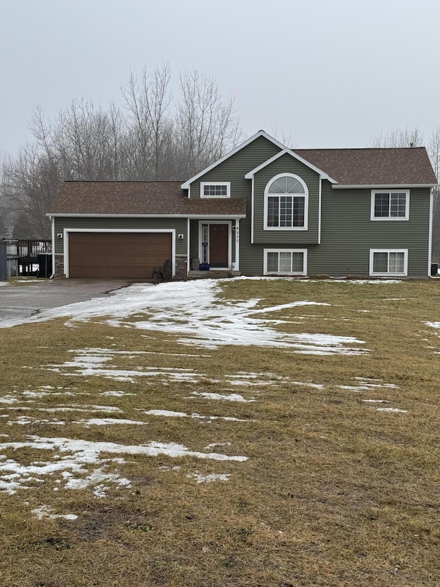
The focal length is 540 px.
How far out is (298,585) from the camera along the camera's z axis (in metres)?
2.33

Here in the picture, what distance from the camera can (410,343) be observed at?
28.8 feet

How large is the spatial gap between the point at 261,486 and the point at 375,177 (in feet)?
73.7

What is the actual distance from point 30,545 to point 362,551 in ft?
5.23

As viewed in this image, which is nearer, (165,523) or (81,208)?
(165,523)

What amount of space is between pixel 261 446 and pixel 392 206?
21759 millimetres

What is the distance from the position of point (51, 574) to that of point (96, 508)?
0.58 m

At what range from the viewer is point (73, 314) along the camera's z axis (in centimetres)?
1211

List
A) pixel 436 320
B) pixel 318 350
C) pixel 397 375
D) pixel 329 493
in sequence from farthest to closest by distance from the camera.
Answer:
pixel 436 320, pixel 318 350, pixel 397 375, pixel 329 493

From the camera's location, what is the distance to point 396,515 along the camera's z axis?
2.95m

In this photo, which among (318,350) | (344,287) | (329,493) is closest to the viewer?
(329,493)

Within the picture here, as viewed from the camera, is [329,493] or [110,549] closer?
[110,549]

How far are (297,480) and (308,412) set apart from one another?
1.47 m

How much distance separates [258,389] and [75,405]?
6.11 feet

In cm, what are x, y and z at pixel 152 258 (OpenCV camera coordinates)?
(-298, -154, 2386)

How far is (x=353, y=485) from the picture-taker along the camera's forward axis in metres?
3.33

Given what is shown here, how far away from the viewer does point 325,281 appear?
21.0m

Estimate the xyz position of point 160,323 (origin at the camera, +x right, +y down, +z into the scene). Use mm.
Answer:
(-1180, 600, 10766)

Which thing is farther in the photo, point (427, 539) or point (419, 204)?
point (419, 204)

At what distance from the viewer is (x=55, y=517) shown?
9.40 feet

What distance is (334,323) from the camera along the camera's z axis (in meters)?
10.9

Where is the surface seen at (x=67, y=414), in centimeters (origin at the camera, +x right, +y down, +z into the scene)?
(-130, 103, 462)

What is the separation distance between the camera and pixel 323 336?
934cm
